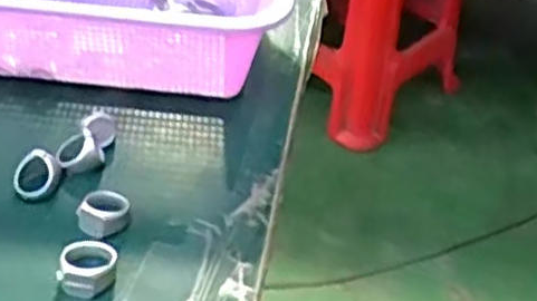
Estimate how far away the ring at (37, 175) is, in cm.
43.0
